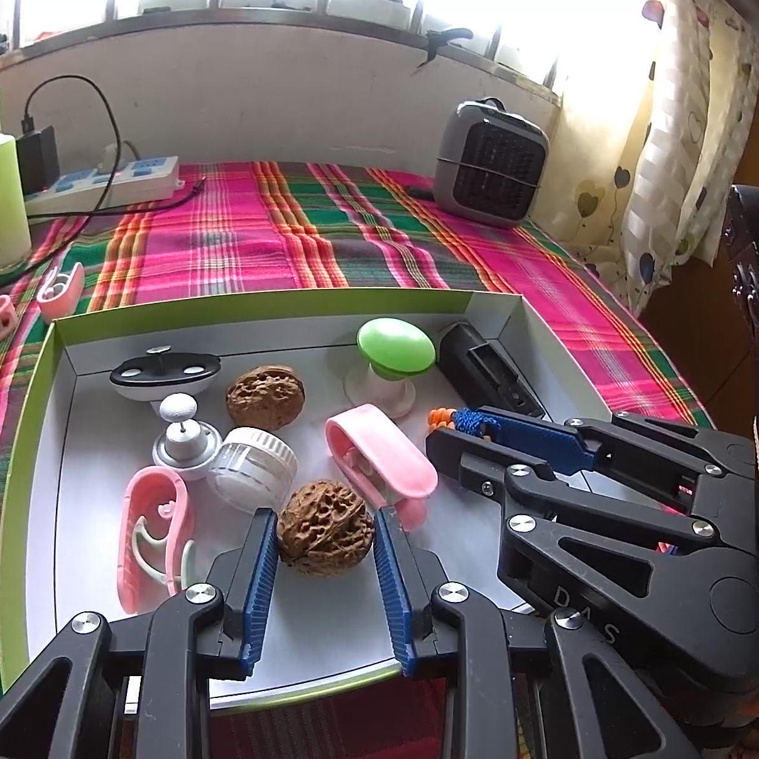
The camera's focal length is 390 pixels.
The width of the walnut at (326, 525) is 2.7 cm.
